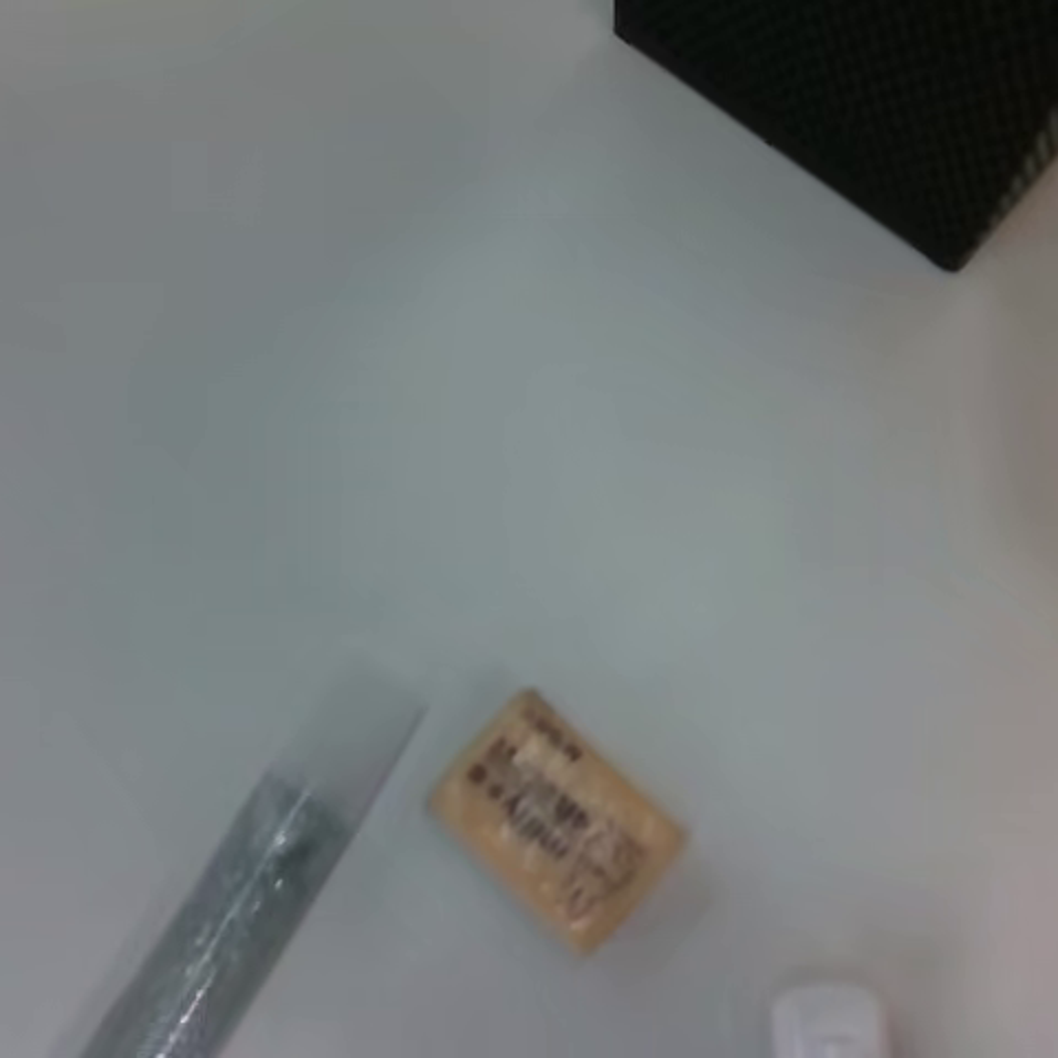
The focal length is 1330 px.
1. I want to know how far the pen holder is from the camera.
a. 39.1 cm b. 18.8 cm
b.
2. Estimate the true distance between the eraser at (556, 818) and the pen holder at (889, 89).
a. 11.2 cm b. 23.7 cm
a.
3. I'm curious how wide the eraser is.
2.2 cm
